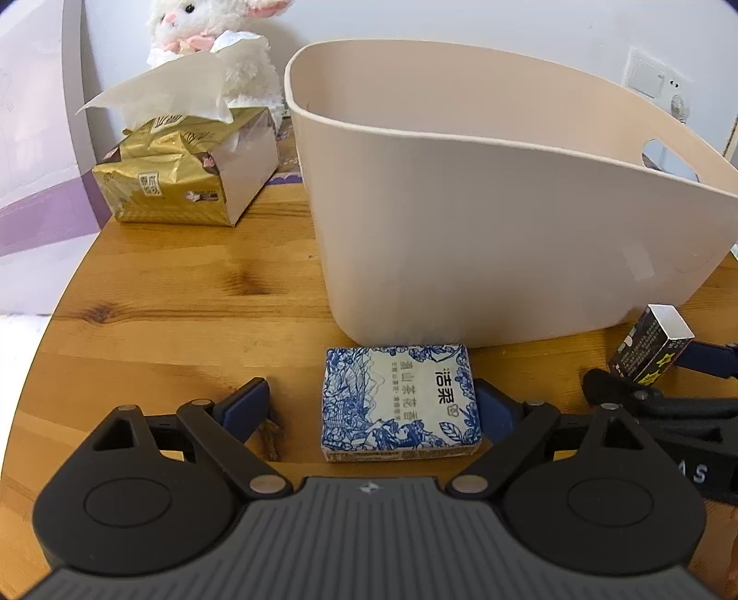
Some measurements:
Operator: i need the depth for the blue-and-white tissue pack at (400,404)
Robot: 12.8 cm
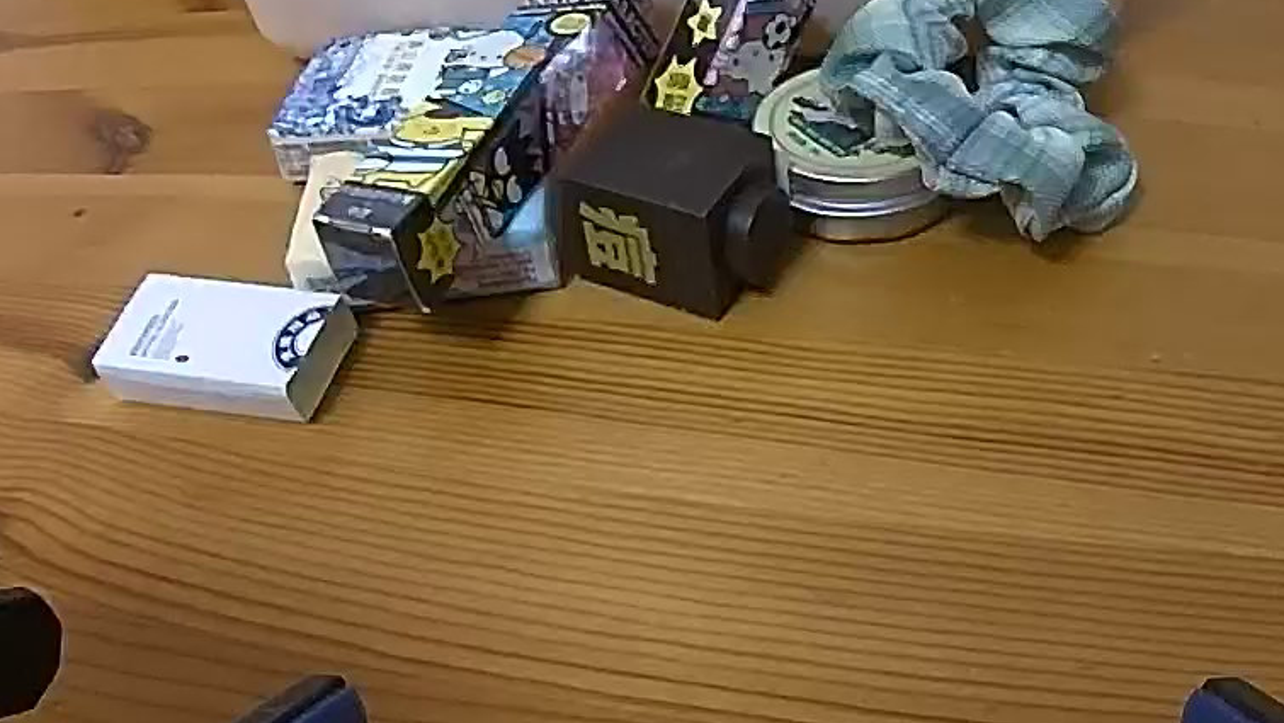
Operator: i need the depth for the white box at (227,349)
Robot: 27.2 cm
